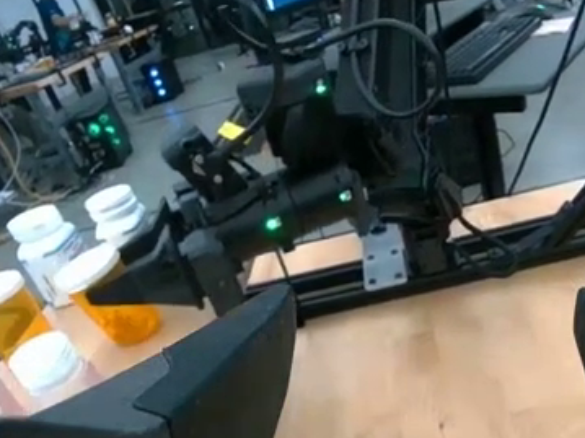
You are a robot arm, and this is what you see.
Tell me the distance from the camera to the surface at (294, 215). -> 395 millimeters or so.
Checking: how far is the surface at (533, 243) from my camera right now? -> Looks like 559 millimeters.
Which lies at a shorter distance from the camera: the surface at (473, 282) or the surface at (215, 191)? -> The closer one is the surface at (215, 191).
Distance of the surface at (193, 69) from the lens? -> Roughly 5786 millimeters from the viewpoint.
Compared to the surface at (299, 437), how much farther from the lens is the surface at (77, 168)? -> That's about 3935 millimeters.
